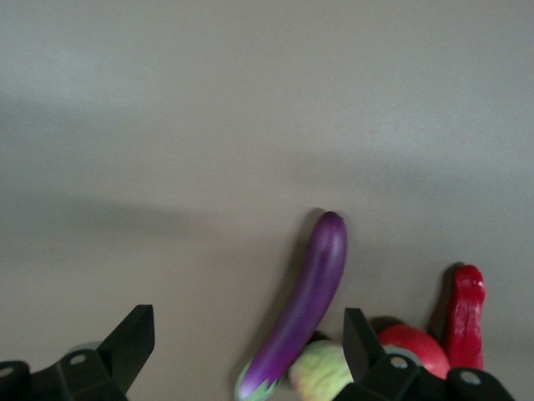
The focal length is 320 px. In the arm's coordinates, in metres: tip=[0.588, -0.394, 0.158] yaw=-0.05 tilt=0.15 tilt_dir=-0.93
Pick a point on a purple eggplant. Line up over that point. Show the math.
Purple eggplant: pixel (325, 256)
Where the gripper would land: (243, 233)
Error right in the image ≈ 0.075 m
Error up in the image ≈ -0.015 m
Image right, in the arm's axes = (cos(yaw), sin(yaw)) = (cos(-0.05), sin(-0.05)) = (0.999, -0.050)
Image up, in the arm's axes = (-sin(yaw), cos(yaw)) = (0.050, 0.999)
Move = error right × image right + error up × image up = 0.075 × (0.999, -0.050) + (-0.015) × (0.050, 0.999) = (0.074, -0.019) m
Goal = tip + move = (0.588, -0.394) + (0.074, -0.019) = (0.662, -0.413) m
Length of the move = √(0.074² + (-0.019)²) = 0.076 m
Already lined up (within 0.02 m)? 0.076 ≥ 0.02, so no
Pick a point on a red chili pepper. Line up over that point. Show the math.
Red chili pepper: pixel (462, 342)
Where the gripper would land: (243, 233)
Error right in the image ≈ 0.231 m
Error up in the image ≈ -0.125 m
Image right, in the arm's axes = (cos(yaw), sin(yaw)) = (cos(-0.05), sin(-0.05)) = (0.999, -0.050)
Image up, in the arm's axes = (-sin(yaw), cos(yaw)) = (0.050, 0.999)
Move = error right × image right + error up × image up = 0.231 × (0.999, -0.050) + (-0.125) × (0.050, 0.999) = (0.225, -0.136) m
Goal = tip + move = (0.588, -0.394) + (0.225, -0.136) = (0.813, -0.530) m
Length of the move = √(0.225² + (-0.136)²) = 0.263 m
Already lined up (within 0.02 m)? 0.263 ≥ 0.02, so no
